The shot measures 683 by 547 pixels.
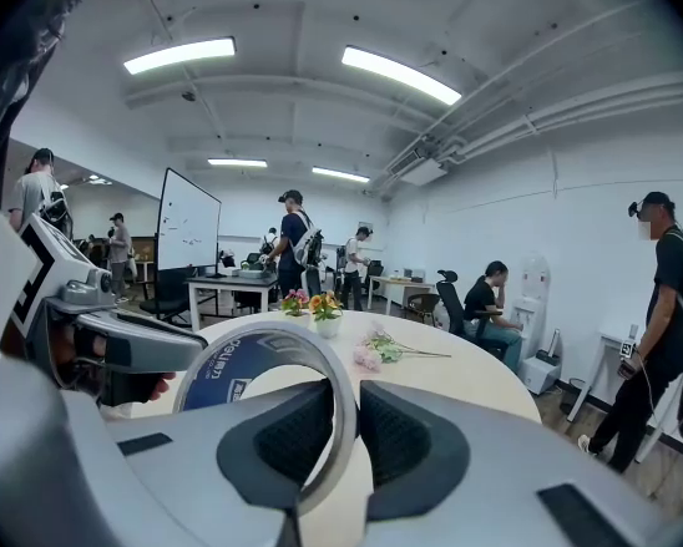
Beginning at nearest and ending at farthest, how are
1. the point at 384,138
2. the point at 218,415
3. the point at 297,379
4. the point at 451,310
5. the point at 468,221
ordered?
the point at 218,415 < the point at 297,379 < the point at 451,310 < the point at 468,221 < the point at 384,138

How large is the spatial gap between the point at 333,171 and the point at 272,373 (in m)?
4.197

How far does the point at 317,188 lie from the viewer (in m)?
4.993

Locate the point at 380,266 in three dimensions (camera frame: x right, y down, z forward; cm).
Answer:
(111.1, -21.7, 526.7)

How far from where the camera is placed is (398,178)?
4040mm

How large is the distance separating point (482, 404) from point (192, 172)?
648.8cm

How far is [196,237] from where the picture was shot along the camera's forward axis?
190.5cm

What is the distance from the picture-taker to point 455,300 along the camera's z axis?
1.829 meters

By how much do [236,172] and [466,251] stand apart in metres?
5.655

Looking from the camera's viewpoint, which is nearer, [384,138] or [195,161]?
[384,138]

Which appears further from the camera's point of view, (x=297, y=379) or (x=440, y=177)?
(x=440, y=177)

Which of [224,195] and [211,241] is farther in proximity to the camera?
[224,195]

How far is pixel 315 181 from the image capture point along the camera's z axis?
4868mm

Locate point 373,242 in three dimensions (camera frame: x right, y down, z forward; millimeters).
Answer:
(943, -934, 5543)

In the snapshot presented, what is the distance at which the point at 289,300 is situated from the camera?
2.076ft

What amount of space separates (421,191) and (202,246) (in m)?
4.525

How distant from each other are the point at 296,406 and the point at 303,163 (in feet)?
16.985

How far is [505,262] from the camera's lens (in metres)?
2.105

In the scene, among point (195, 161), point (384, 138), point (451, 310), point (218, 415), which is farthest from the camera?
point (195, 161)

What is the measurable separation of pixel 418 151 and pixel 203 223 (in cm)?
355.0

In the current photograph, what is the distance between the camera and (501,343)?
1.326 metres

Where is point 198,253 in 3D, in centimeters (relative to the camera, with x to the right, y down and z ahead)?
(-173.8, -26.8, 199.3)

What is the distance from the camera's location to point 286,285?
6.573 ft
